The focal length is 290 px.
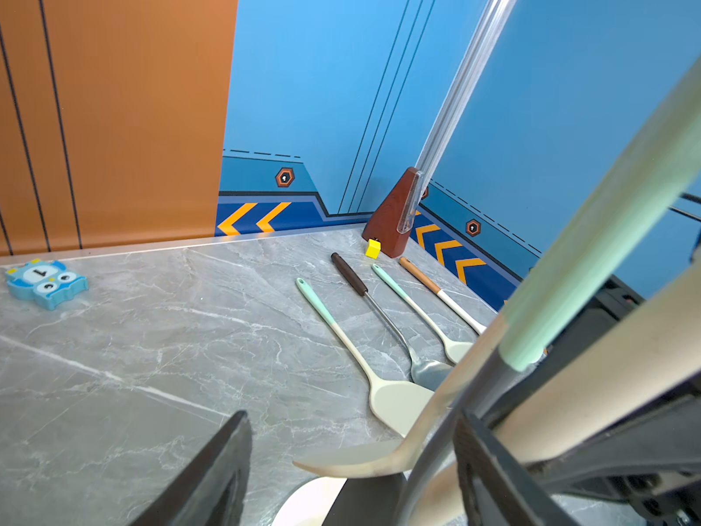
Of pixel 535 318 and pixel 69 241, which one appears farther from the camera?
pixel 69 241

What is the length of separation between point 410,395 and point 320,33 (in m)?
0.577

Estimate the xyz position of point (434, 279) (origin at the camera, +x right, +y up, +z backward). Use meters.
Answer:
(0.213, -0.038, -0.742)

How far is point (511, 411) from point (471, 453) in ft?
0.161

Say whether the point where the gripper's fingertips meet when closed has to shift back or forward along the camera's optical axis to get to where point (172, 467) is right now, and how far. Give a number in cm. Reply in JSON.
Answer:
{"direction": "forward", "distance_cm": 19.6}

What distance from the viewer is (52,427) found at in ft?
0.933

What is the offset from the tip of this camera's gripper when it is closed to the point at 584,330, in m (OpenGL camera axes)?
(0.108, 0.020, -0.040)

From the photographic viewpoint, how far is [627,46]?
55.6cm

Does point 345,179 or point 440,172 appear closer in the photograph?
point 345,179

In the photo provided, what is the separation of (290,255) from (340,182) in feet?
0.784

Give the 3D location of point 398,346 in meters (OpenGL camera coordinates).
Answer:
(0.084, -0.137, -0.521)

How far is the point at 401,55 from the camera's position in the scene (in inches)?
24.57

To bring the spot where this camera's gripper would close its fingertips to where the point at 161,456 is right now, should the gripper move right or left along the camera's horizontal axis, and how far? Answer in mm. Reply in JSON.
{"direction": "left", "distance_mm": 187}

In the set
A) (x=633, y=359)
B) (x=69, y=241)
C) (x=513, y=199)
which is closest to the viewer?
(x=633, y=359)

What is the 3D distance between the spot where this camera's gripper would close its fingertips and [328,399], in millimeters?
329

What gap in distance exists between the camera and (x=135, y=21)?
35.9cm

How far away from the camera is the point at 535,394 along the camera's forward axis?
114 millimetres

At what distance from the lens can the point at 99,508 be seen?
255 millimetres

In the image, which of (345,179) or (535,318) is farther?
(345,179)

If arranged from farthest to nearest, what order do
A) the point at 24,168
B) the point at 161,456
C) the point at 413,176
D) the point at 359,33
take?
the point at 413,176 > the point at 359,33 > the point at 24,168 > the point at 161,456

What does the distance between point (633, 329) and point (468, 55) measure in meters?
0.846

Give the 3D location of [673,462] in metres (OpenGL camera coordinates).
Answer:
(0.113, -0.065, -0.102)

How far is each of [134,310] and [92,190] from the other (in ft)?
0.611

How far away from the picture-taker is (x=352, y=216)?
84.2 centimetres

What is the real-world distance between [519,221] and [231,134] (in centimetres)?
68.3

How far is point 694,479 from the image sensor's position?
11.0 cm

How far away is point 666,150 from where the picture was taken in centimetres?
6.8
